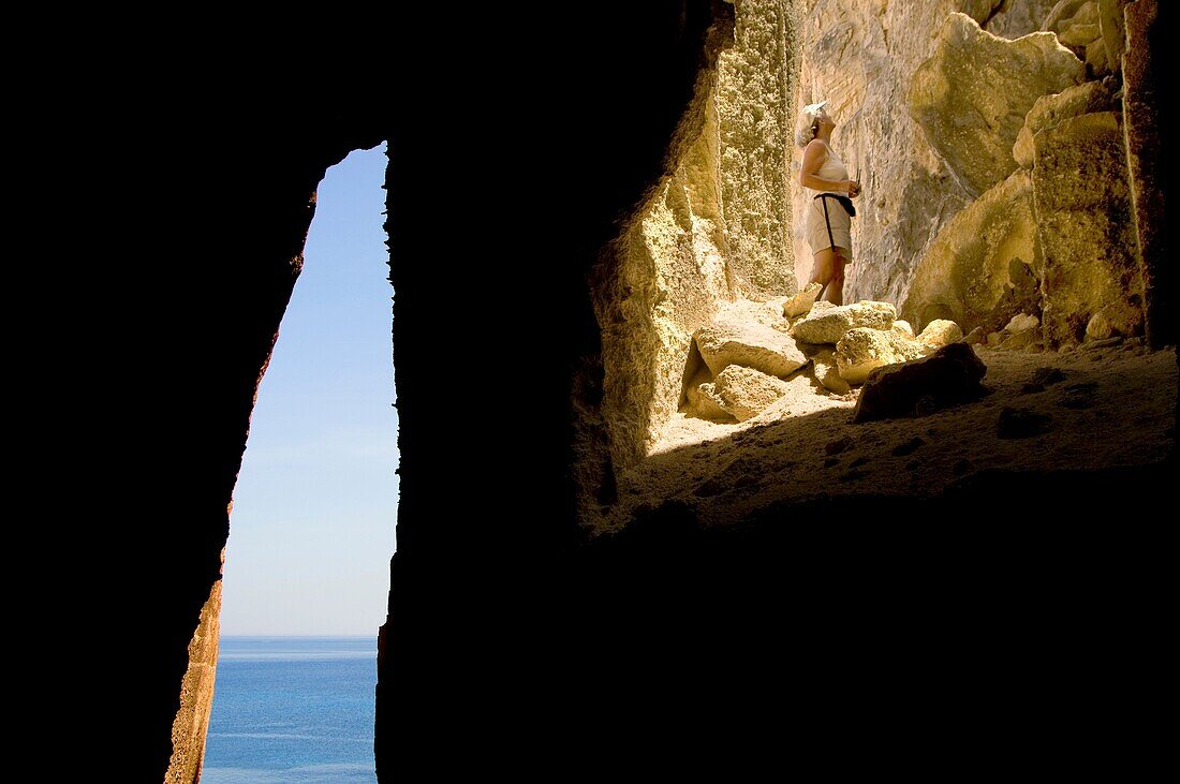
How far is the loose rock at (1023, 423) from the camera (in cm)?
301.2
